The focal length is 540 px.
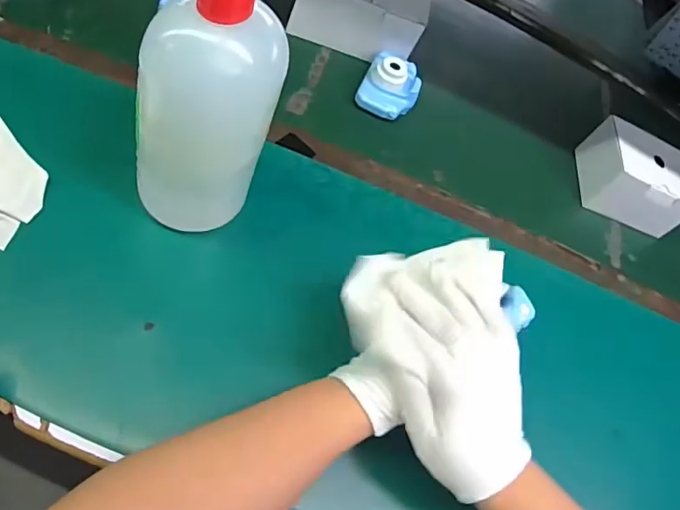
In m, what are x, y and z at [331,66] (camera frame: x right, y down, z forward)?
(-0.012, -0.211, 0.578)

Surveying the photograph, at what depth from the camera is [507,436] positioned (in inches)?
13.43

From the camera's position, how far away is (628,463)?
461 millimetres

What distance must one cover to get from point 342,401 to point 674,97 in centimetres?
82.5

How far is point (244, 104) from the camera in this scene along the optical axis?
328mm

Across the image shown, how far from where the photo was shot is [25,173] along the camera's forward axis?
393mm

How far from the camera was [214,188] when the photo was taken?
38.5cm

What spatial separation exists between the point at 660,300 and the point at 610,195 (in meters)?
0.144

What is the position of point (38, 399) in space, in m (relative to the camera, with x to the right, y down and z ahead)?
(-0.221, 0.105, 0.337)

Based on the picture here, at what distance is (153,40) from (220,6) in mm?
55

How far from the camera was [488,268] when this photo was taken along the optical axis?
1.187 ft

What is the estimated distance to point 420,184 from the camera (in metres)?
0.533

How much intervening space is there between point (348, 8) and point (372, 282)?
0.333 m

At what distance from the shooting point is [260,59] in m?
0.309

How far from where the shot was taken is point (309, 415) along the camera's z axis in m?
0.339

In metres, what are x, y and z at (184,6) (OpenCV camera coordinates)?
(-0.099, -0.152, 0.298)

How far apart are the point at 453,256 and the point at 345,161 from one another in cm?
18.8
